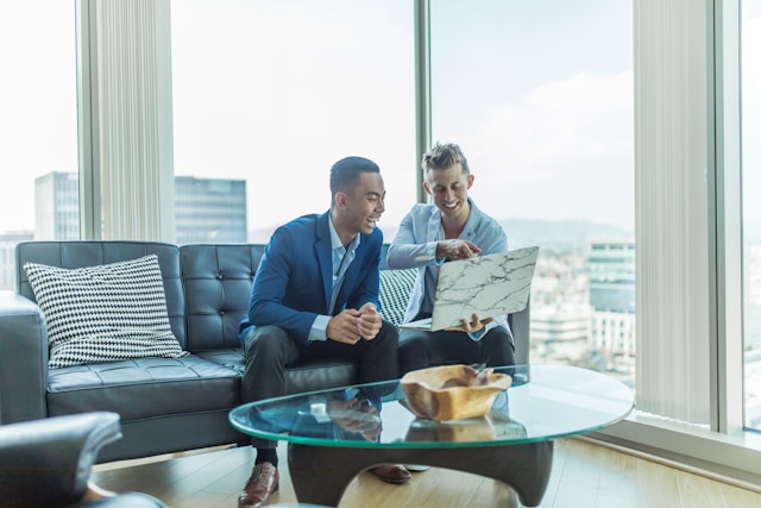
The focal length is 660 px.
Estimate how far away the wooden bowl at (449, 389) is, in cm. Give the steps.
Opposite edges: (404, 397), (512, 382)
Physical size ≈ 24.5 cm
Size in the image = √((512 - 404)² + (397 - 382)²) = 109 px
Distance from the camera = focal length × physical size / size in the image = 660 × 24.5 / 109 = 148.3 cm
